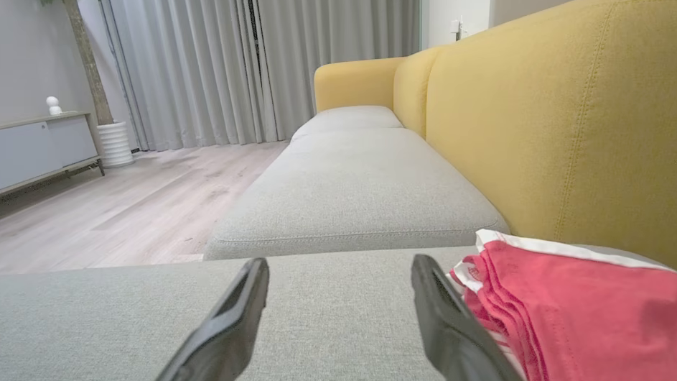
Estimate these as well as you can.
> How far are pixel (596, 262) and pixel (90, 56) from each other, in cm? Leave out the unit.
370.9
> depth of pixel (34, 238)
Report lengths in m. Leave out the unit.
1.616
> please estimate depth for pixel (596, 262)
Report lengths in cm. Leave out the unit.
24.0
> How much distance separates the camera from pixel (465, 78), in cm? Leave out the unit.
98.8
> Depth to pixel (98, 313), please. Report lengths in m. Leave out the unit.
0.330
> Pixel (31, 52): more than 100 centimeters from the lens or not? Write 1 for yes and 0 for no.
1
